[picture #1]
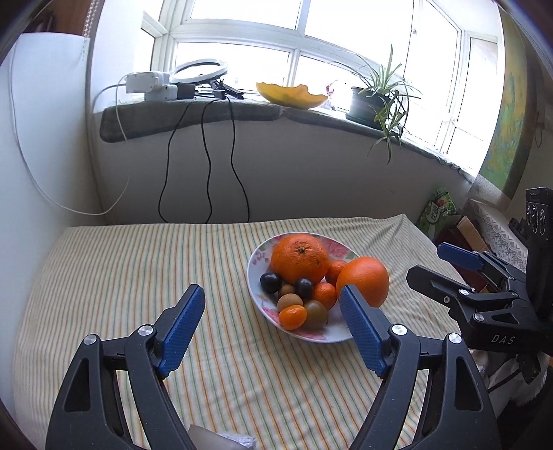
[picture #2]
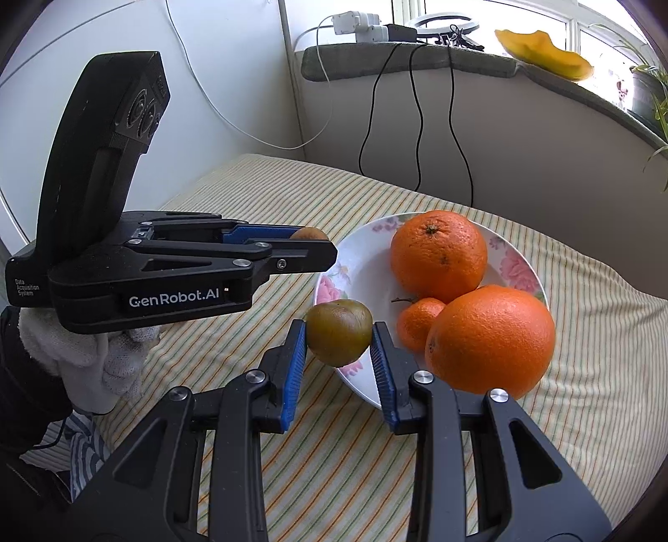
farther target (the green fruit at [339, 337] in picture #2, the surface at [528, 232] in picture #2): The surface at [528, 232] in picture #2.
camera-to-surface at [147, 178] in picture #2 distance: 33.9 cm.
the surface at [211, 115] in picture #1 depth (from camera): 38.7 cm.
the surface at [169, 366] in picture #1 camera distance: 6.3 cm.
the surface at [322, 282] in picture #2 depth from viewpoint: 18.5 cm.
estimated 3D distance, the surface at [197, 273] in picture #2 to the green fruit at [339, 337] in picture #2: 6.4 cm.
